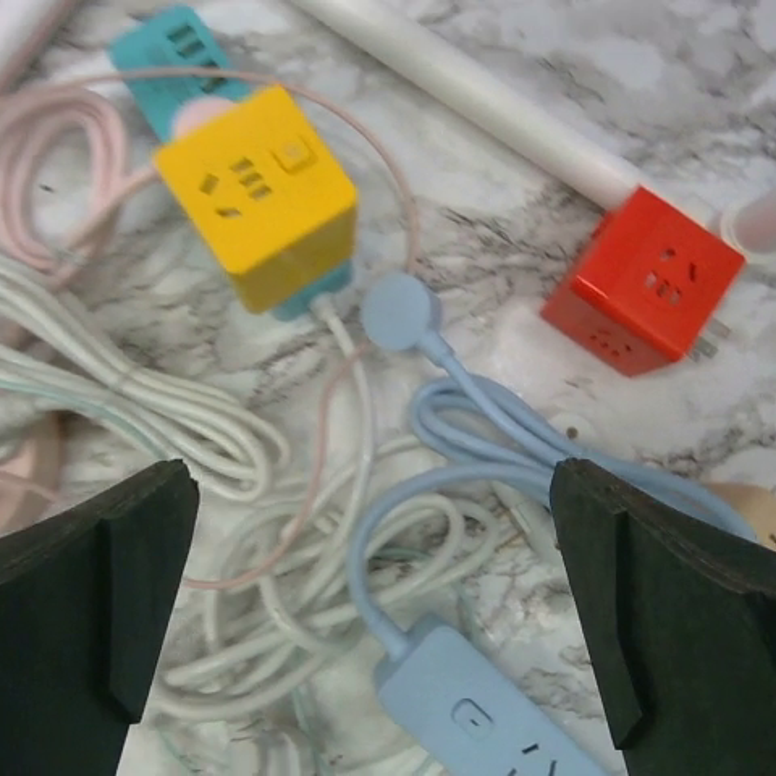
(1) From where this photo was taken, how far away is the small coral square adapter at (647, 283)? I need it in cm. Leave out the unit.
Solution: 27.5
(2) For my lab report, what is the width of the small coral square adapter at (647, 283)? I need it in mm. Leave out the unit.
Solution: 61
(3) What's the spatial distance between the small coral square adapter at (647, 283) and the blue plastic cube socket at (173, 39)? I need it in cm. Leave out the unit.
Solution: 25.4
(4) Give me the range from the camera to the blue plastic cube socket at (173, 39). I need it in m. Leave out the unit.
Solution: 0.308
